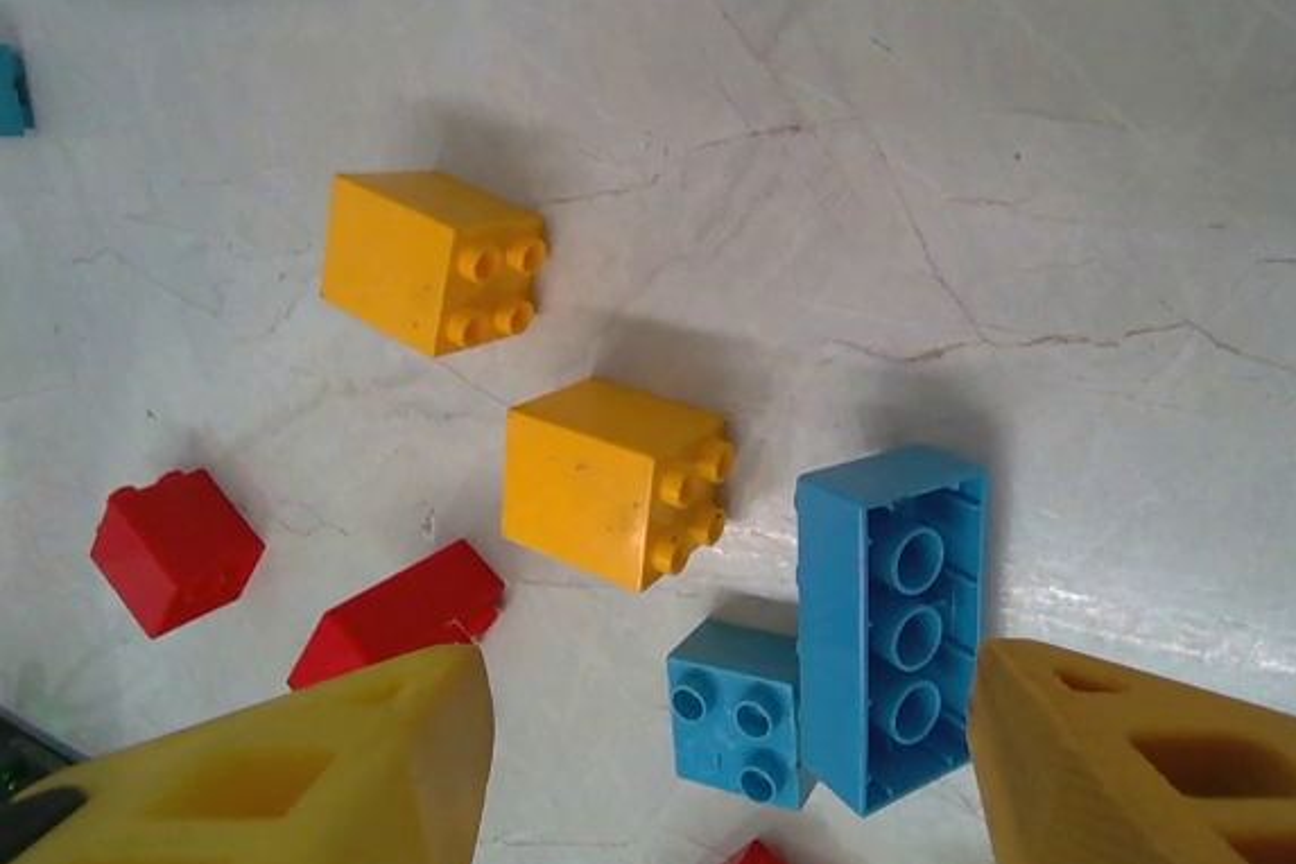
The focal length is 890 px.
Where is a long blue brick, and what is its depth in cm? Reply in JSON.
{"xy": [894, 629], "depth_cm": 16.4}
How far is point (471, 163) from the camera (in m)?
0.225
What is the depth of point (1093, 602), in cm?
17.4
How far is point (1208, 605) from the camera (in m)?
0.164
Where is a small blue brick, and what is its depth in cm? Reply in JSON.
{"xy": [740, 711], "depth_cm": 19.4}
